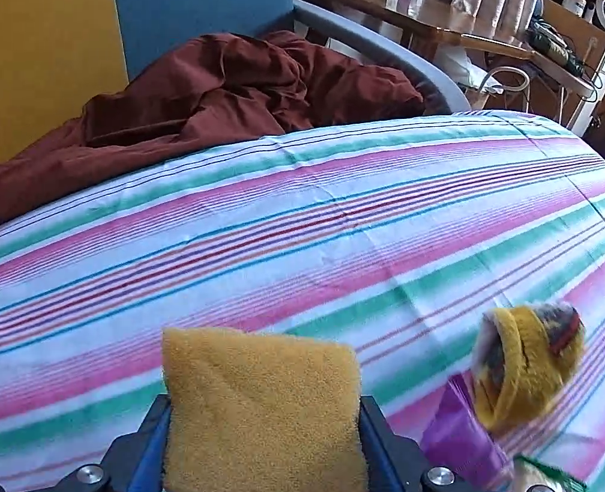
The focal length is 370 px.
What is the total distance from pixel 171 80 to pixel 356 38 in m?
0.39

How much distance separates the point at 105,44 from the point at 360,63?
456 millimetres

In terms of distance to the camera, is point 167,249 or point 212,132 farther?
point 212,132

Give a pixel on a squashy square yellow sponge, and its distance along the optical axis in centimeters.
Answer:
[266, 435], 9.0 centimeters

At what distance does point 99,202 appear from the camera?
229mm

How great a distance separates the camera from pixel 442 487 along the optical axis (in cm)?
6.4

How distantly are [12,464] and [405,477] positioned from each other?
0.572 ft

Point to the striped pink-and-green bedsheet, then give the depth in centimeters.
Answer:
(206, 258), 20.9 centimeters

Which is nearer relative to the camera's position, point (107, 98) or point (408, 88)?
point (107, 98)

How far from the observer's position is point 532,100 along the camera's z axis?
1392 millimetres

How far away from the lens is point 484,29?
3.495 ft

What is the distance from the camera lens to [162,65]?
0.36 meters

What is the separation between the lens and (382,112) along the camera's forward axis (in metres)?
0.47

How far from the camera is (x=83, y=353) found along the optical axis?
15.8 centimetres

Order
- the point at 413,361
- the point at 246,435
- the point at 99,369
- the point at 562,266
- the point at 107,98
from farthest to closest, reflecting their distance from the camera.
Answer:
the point at 107,98
the point at 562,266
the point at 413,361
the point at 99,369
the point at 246,435

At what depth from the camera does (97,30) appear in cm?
51.9

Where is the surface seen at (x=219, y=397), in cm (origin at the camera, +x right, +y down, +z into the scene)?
(-2.3, 4.2, 9.6)

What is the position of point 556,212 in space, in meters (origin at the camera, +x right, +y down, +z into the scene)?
(0.254, -0.044, 0.306)

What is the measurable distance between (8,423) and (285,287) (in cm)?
16.9
